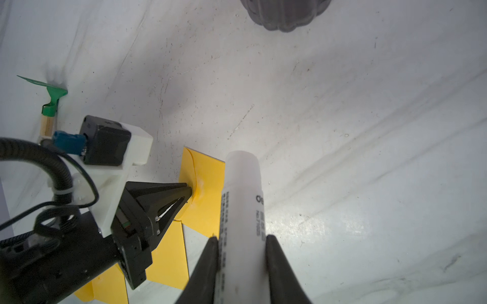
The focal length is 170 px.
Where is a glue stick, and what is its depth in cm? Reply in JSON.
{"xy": [242, 276], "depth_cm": 6.8}
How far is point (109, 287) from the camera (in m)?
0.350
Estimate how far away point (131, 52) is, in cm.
27.5
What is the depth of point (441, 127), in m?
0.154
